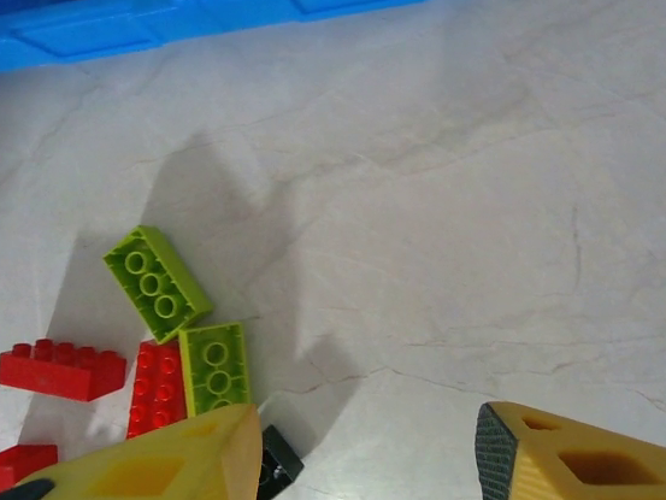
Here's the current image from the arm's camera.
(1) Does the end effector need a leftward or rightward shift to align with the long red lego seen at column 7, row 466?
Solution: left
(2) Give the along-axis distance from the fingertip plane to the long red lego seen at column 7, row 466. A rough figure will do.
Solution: 13 centimeters
